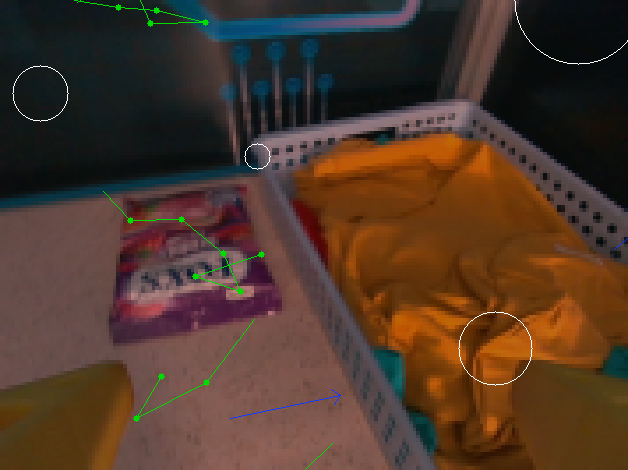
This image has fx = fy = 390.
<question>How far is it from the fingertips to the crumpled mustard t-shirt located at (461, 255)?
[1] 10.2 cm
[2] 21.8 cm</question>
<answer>2</answer>
